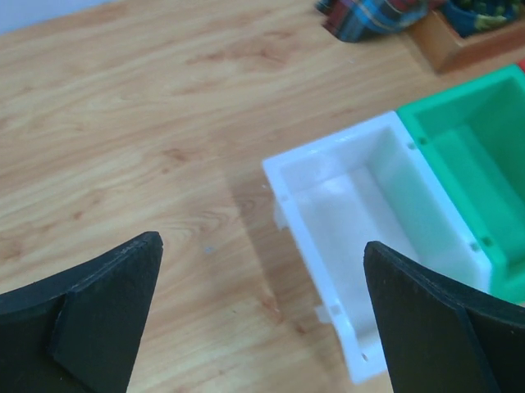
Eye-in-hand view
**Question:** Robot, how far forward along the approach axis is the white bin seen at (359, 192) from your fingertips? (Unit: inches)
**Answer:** Looks like 5.9 inches.

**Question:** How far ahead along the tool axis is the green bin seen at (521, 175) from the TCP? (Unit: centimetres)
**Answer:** 15.4 centimetres or so.

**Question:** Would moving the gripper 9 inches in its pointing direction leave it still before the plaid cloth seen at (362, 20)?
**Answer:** yep

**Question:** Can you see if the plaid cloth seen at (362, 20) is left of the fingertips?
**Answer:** nope

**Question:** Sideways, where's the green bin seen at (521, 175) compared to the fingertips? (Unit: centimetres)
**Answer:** It's 24.2 centimetres right.

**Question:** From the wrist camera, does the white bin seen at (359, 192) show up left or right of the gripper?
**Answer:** Hmm, right.

